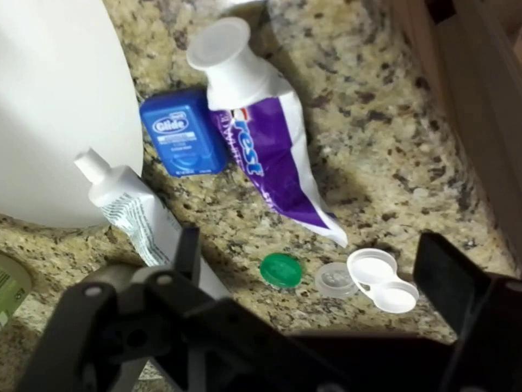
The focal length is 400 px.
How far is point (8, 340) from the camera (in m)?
0.523
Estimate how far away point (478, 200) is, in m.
0.228
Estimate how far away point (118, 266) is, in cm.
36.1
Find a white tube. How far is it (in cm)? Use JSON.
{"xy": [137, 210], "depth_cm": 27.4}
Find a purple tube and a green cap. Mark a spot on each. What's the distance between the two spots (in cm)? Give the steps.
Purple tube: at (271, 152), depth ≈ 21.4 cm
Green cap: at (281, 271), depth ≈ 30.9 cm
Offset across the image ≈ 8.3 cm
Depth offset = 30.9 − 21.4 = 9.5 cm
Straight-line distance = √(offset across the image² + depth offset²) = √(8.3² + 9.5²) = 12.6 cm
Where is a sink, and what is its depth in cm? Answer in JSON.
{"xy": [26, 136], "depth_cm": 32.1}
